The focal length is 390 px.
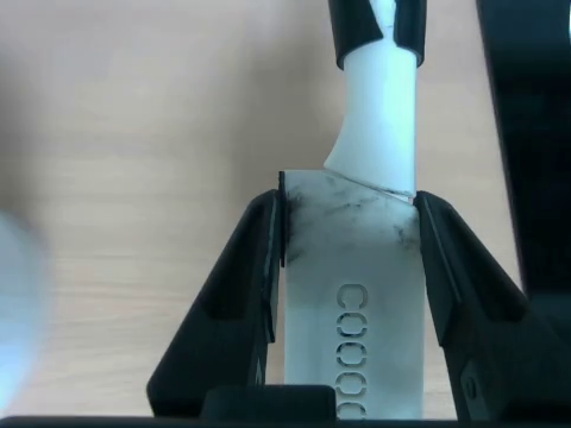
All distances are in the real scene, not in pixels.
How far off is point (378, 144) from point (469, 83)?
0.830 ft

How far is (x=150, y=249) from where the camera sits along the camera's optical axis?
30.2 centimetres

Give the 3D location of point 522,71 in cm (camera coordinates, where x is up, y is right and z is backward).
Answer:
(12.4, 20.7, -31.9)

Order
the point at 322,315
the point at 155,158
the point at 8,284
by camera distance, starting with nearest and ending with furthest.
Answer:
the point at 322,315
the point at 8,284
the point at 155,158

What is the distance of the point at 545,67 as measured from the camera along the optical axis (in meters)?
0.318

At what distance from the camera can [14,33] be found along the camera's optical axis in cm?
40.9

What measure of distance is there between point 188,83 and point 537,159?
30.7 centimetres

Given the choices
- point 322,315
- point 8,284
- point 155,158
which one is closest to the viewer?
point 322,315

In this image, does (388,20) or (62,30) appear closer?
(388,20)

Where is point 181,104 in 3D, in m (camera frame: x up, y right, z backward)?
(0.098, -0.092, -0.355)

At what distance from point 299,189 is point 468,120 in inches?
9.78

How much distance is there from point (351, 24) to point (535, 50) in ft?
0.917

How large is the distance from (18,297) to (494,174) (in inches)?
13.73

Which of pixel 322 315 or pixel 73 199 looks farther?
pixel 73 199

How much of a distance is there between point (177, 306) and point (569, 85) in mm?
365

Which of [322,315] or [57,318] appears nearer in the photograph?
[322,315]

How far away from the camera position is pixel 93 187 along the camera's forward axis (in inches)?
12.91

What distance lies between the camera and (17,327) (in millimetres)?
249

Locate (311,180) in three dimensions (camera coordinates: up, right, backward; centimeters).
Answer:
(1.2, 0.9, -14.0)

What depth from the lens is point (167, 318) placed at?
279 millimetres

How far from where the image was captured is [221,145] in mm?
334

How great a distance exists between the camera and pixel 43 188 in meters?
0.331

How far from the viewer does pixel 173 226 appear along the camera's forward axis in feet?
1.009
